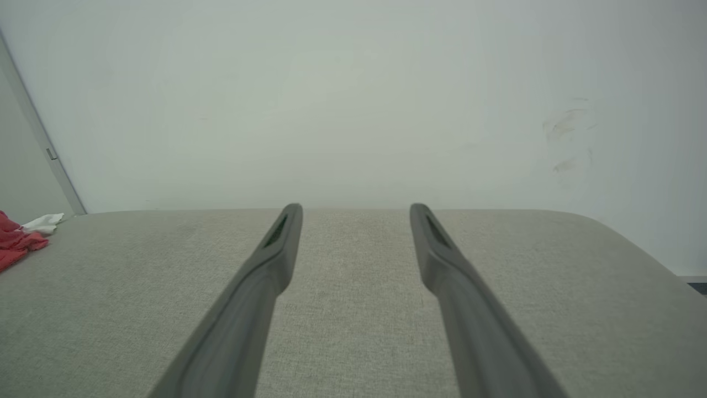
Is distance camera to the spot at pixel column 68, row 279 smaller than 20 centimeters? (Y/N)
N
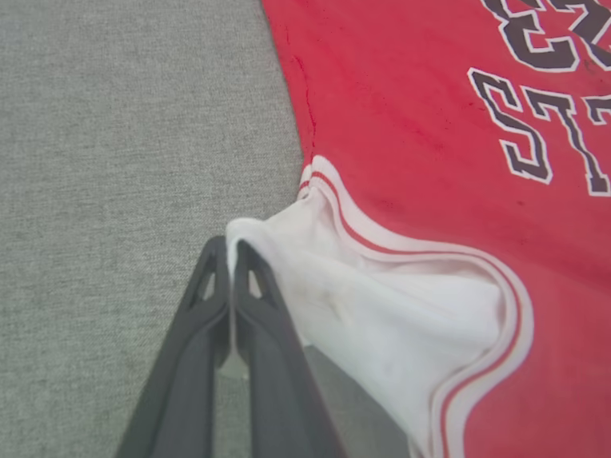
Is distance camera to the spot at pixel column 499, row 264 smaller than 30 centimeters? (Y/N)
Y
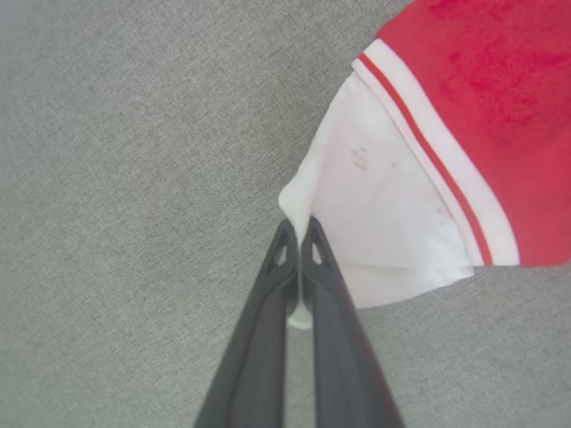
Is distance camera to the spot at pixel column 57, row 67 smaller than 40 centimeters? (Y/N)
Y
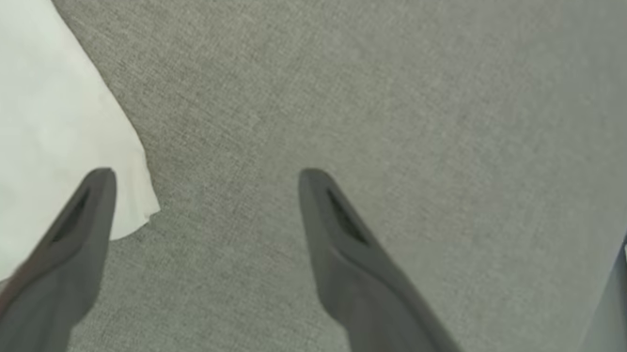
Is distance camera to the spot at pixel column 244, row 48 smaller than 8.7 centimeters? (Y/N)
N
